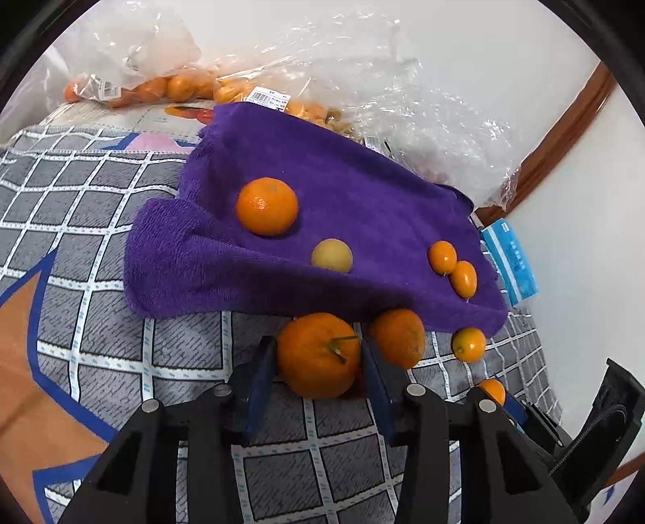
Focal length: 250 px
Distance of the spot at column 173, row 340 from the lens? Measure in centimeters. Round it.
About 10 centimeters.
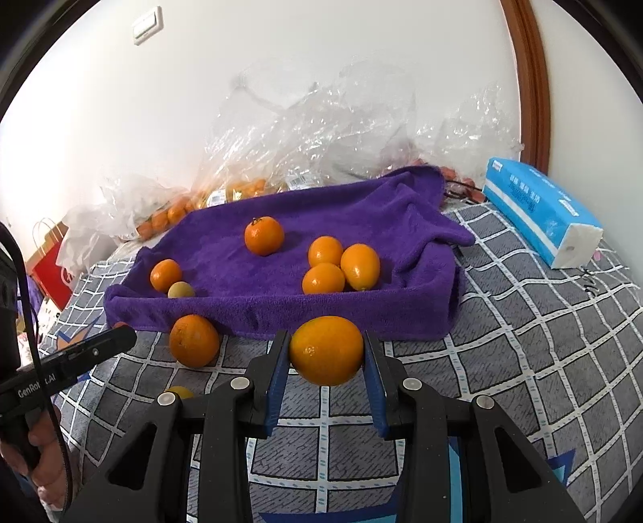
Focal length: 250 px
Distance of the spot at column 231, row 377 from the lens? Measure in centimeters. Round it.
About 16 centimeters.
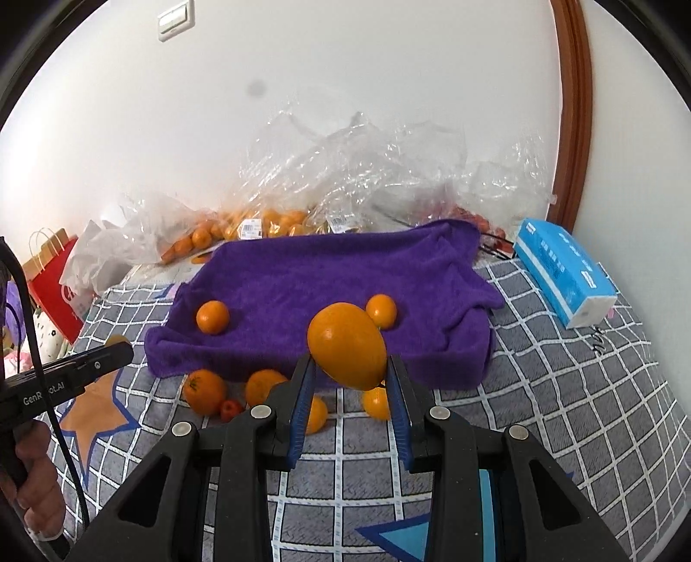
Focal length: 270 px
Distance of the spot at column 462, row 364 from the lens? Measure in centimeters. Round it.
About 20 centimeters.
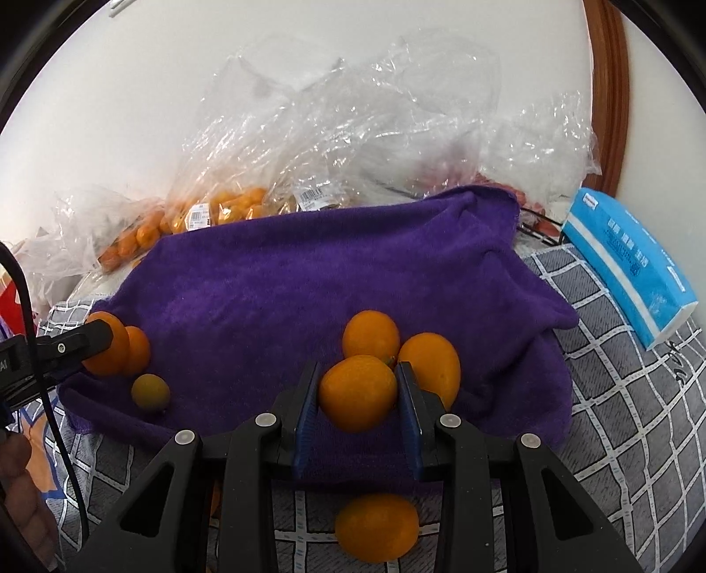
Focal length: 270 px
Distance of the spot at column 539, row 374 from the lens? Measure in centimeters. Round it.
About 11 centimeters.
